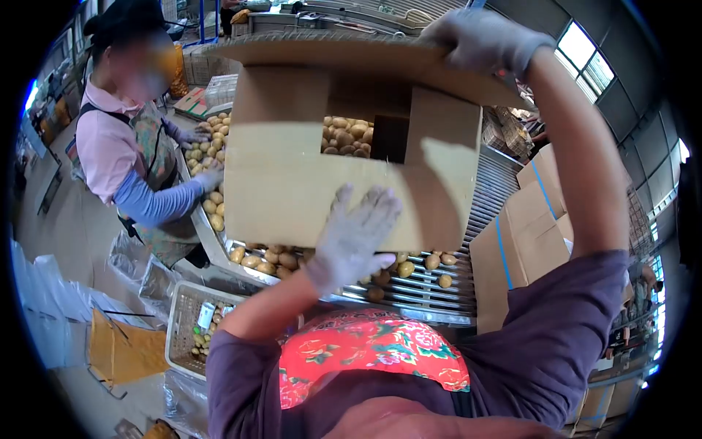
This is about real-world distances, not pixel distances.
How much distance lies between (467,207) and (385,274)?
0.370 m

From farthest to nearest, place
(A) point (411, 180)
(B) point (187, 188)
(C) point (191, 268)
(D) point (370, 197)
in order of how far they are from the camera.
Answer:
(C) point (191, 268) → (B) point (187, 188) → (A) point (411, 180) → (D) point (370, 197)

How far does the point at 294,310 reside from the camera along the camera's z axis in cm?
28.1

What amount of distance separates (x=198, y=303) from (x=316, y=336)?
2.952 feet

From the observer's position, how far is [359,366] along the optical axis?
0.552 feet

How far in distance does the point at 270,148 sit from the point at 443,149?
276 mm

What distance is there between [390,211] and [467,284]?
1.921ft

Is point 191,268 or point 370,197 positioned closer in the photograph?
point 370,197

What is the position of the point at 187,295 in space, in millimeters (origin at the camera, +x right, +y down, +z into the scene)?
(-685, 331, 706)

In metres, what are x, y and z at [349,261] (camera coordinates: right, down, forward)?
(-0.004, 0.064, 0.309)

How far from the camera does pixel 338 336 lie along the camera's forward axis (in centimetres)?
26.8

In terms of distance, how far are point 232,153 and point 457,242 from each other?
1.348 feet

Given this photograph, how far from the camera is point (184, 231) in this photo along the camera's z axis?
0.662 meters

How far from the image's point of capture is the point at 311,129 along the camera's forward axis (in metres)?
0.301

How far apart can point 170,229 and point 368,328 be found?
71.8 cm

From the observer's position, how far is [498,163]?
3.713 ft

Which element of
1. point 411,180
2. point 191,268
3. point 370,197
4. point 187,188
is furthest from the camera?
point 191,268

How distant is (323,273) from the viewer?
303mm

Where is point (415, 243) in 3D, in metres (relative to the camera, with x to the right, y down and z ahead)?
(0.107, 0.047, 0.369)

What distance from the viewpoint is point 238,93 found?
0.870ft

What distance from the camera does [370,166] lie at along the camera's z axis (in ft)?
1.101
